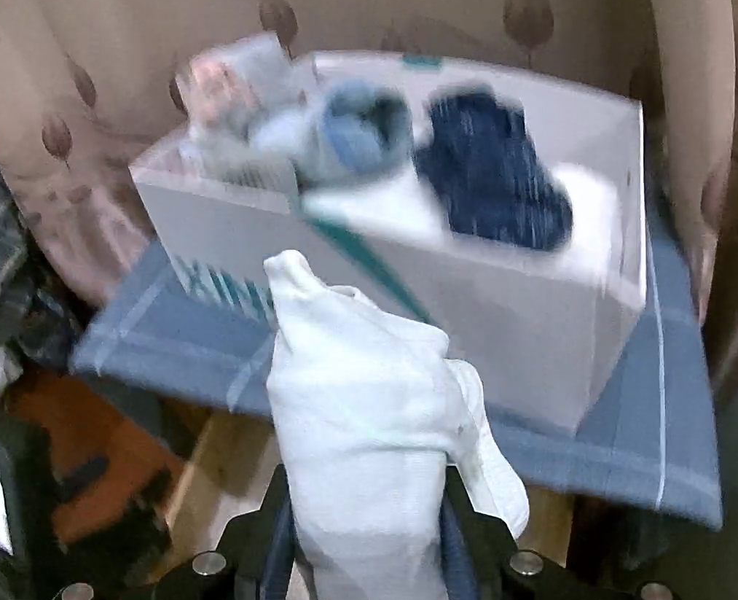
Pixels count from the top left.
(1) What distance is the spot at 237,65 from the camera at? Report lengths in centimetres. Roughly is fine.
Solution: 24
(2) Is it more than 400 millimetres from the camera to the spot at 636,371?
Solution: Nope
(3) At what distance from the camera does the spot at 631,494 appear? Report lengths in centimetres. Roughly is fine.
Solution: 19
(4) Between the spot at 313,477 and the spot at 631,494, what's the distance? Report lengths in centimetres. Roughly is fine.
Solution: 19
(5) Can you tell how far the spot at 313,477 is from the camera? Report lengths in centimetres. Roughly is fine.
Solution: 9
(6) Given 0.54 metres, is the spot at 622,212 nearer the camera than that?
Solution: Yep
